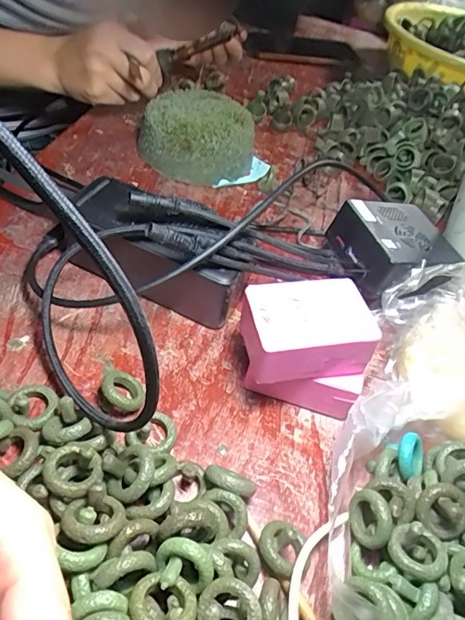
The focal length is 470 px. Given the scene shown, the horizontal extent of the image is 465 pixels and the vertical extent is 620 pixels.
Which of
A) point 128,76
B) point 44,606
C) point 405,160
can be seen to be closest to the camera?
point 44,606

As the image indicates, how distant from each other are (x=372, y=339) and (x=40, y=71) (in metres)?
0.389

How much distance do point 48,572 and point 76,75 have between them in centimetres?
40.4

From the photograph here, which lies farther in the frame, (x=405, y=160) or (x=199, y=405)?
(x=405, y=160)

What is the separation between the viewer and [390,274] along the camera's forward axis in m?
0.329

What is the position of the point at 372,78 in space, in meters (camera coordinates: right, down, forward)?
(0.168, -0.279, 0.570)

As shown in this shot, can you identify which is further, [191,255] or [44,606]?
[191,255]

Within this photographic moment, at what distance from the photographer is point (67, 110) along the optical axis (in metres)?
0.590

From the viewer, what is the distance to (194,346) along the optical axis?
0.319m

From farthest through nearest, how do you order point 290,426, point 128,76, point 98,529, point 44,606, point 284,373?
1. point 128,76
2. point 290,426
3. point 284,373
4. point 98,529
5. point 44,606

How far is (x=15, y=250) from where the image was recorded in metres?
0.349

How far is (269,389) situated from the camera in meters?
0.294

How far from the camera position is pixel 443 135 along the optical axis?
49.0 cm

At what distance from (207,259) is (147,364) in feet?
0.443

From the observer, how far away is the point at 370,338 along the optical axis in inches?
10.08

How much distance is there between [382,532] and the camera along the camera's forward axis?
0.755 ft

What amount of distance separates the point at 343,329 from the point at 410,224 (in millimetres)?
150

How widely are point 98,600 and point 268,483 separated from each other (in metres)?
0.108

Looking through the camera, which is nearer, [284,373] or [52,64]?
[284,373]

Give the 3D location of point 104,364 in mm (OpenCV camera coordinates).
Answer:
(-80, 35, 298)

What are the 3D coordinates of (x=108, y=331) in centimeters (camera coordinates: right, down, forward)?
(-8.2, 1.4, 31.5)

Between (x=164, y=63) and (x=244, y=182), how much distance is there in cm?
12.9

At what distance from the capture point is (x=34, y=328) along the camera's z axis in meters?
0.308
